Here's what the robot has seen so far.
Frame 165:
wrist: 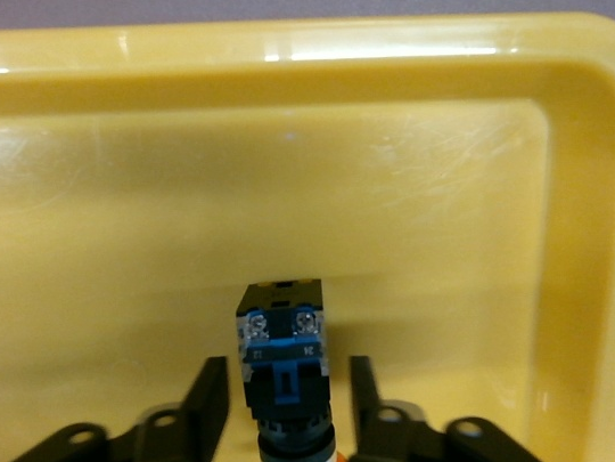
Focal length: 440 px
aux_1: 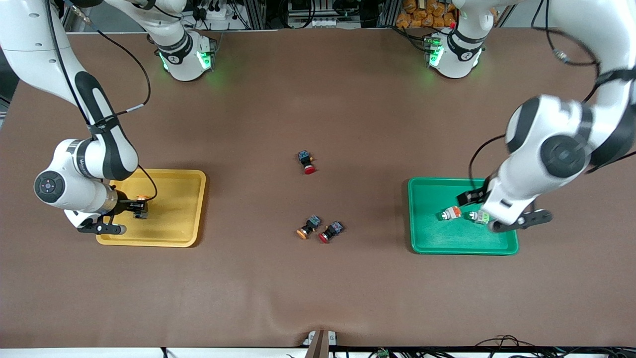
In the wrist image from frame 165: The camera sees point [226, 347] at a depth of 18 centimetres.
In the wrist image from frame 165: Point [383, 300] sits 18 centimetres from the camera.
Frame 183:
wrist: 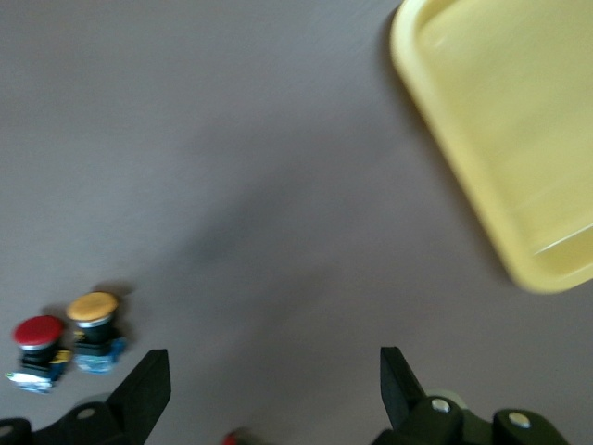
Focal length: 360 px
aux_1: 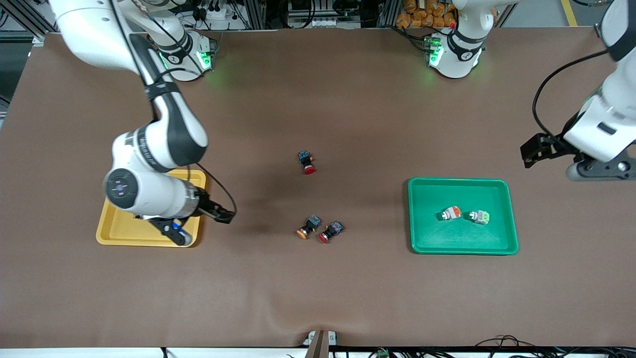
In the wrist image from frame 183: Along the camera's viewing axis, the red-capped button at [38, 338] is 35 centimetres out.
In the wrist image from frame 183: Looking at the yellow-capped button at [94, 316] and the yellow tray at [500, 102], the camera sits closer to the yellow tray.
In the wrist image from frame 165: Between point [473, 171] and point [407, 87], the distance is 4 centimetres.
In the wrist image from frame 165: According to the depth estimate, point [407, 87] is 15 centimetres from the camera.
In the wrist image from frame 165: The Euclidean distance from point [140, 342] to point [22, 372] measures 5 centimetres.
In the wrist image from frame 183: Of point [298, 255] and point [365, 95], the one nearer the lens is point [365, 95].
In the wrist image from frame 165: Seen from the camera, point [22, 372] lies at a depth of 19 centimetres.
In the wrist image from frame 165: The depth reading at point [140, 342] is 18 centimetres.
